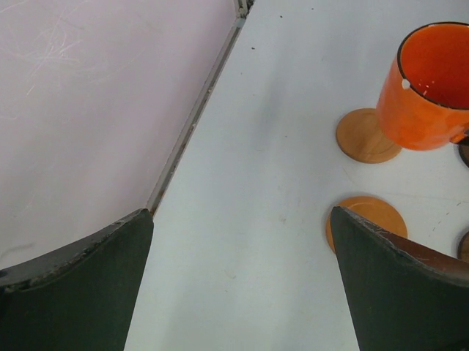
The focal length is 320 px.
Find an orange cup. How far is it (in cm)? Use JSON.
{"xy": [449, 84], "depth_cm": 29.4}
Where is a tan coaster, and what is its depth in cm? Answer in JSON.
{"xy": [365, 144], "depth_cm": 42.3}
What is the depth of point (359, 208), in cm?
38.0
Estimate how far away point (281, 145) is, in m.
0.45
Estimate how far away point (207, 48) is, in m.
0.56
